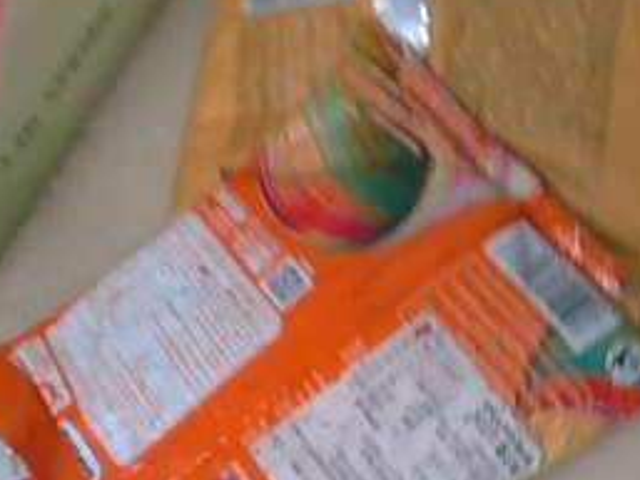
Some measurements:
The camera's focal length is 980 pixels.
Is point <621, 232> nearer than 5 inches to the camera or not? Write 1 for yes and 0 for no. -> 0
Estimate how far from the lens point <95, 165> is. Tell me briefly. -> The distance between the lens and point <95, 165> is 14.1 inches.
Camera-to-point <511, 31> range? Tell me briefly. -> The scene depth at point <511, 31> is 11.1 inches.
Please report the distance between the lens and point <626, 155>. Answer in a sentence. -> As far as I can tell, point <626, 155> is 10.7 inches from the camera.
Is the camera closer to point <26, 222> than to point <58, 424>? Write 1 for yes and 0 for no. -> 0
Find the distance between point <26, 222> and point <95, 165>. Answer in a sentence. -> In the real scene, point <26, 222> and point <95, 165> are separated by 1.4 inches, point to point.
What's the spatial distance between point <621, 232> and point <58, 424>? Tell me briefly. -> Going straight from point <621, 232> to point <58, 424> covers 6.4 inches.
What depth does the camera see point <200, 304> at? Tell me briefly. -> Measured from the camera, point <200, 304> is 11.0 inches away.
